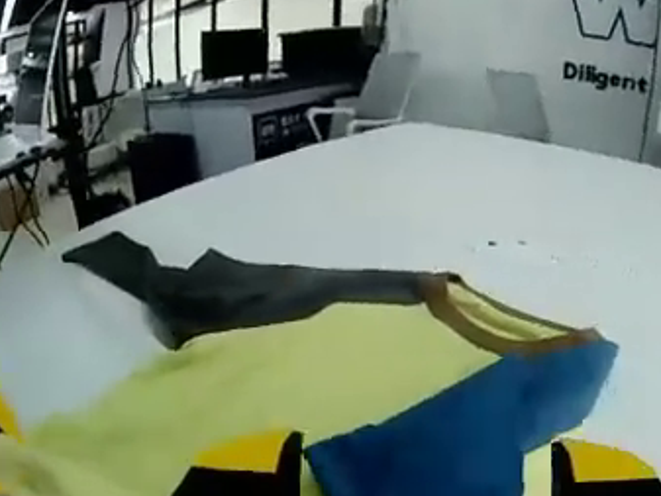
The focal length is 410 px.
(1) Along the viewing direction, how far away is the point at (203, 79)? A rough figure will do. Write numbers in words.
Solution: two hundred fifty-six centimetres
(2) How far back from the lens is the point at (479, 148)? A rough figure will do. Write numbers in words.
Solution: seventy-nine centimetres
(3) Work out how far the point at (485, 198) is from the camera's viewpoint. A rough figure will do. Write numbers in words.
Solution: fifty-two centimetres
